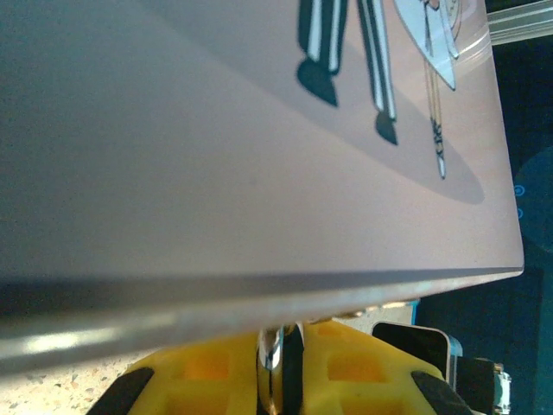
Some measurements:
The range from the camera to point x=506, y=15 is 0.530 m.
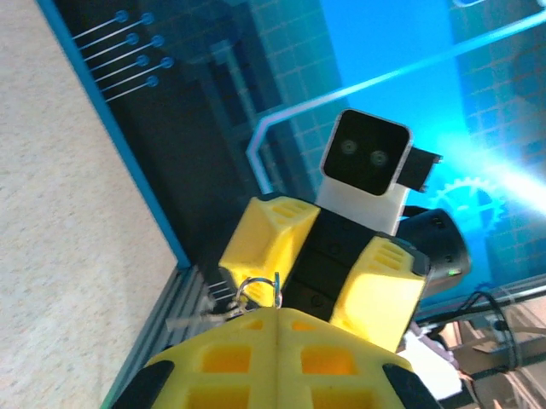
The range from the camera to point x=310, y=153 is 0.628 m.
